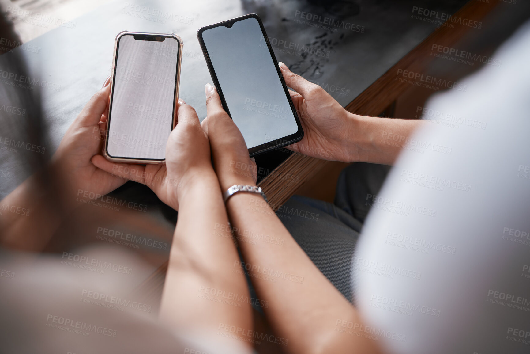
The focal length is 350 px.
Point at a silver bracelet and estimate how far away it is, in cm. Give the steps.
Pixel: (243, 189)
Endpoints: (222, 194), (261, 190)
Size in the image = sqrt((261 - 222)^2 + (194 - 190)^2) = 39 px
Real size ≈ 4.2 cm
Distance from the camera = focal length * real size / size in the image = 350 * 4.2 / 39 = 37.7 cm
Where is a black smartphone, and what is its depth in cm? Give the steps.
Pixel: (250, 83)
Endpoints: (222, 22), (280, 146)
Size in the image = sqrt((280 - 222)^2 + (146 - 22)^2) = 137 px
Real size ≈ 17.5 cm
Distance from the camera = focal length * real size / size in the image = 350 * 17.5 / 137 = 44.7 cm
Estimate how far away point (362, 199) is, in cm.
55.0
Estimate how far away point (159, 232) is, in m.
0.363
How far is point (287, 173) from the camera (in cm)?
42.7
